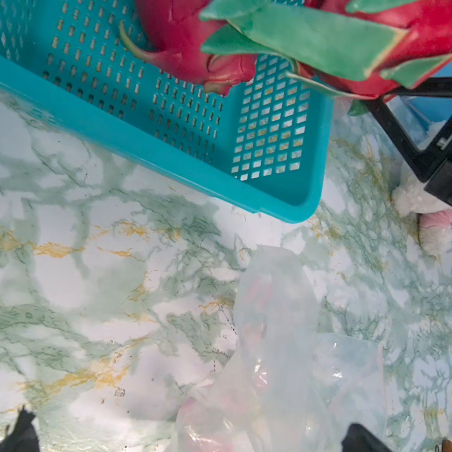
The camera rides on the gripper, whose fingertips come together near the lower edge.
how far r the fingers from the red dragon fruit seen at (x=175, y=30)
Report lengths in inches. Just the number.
10.0
